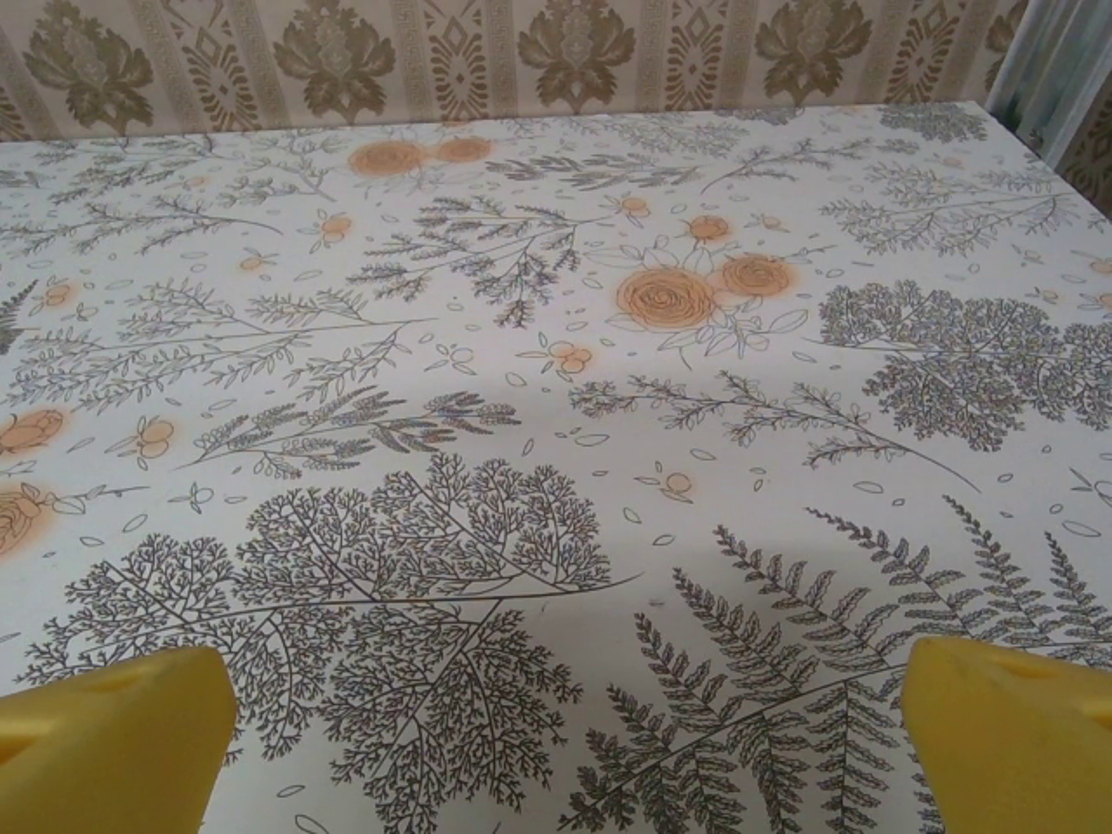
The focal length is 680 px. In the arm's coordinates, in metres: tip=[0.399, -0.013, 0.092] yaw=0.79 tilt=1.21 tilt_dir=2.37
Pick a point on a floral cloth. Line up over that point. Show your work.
Floral cloth: at (565, 459)
Spot straight below the gripper: (575, 824)
Offset right in the picture ≈ 0.000 m
Offset up in the picture ≈ 0.104 m
Picture right, in the arm's axes = (cos(yaw), sin(yaw)) = (cos(0.79), sin(0.79)) = (0.704, 0.710)
Picture up, in the arm's axes = (-sin(yaw), cos(yaw)) = (-0.710, 0.704)
Move = offset right × picture right + offset up × picture up = 0.000 × (0.704, 0.710) + 0.104 × (-0.710, 0.704) = (-0.074, 0.073) m
Goal = tip + move = (0.399, -0.013) + (-0.074, 0.073) = (0.325, 0.060) m
Distance to move = √((-0.074)² + 0.073²) = 0.104 m
Lined up already (within 0.02 m)? 0.104 ≥ 0.02, so no
